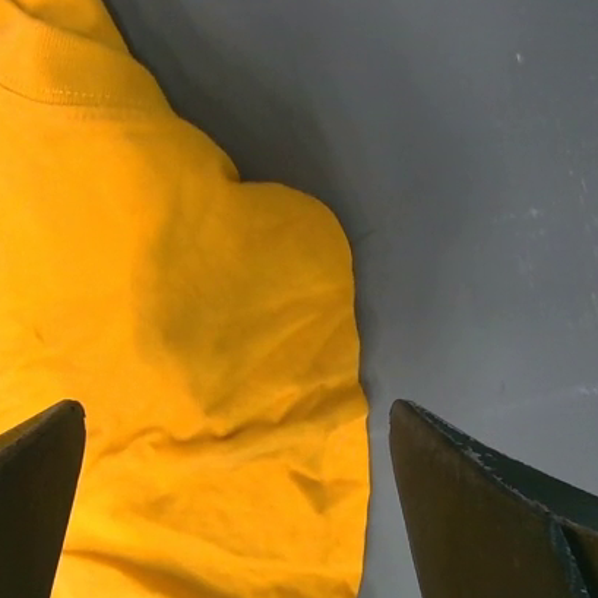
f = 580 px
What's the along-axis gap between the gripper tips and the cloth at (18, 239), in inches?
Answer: Roughly 3.0 in ahead of the tips.
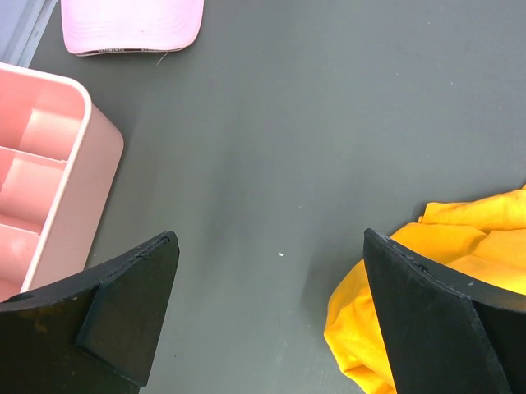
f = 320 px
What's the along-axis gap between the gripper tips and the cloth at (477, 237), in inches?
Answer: Roughly 2.9 in ahead of the tips.
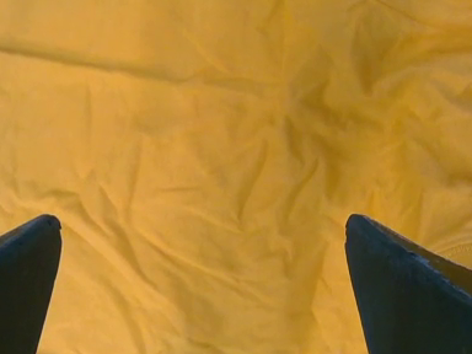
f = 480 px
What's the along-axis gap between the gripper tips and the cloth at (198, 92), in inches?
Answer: Roughly 5.8 in ahead of the tips.
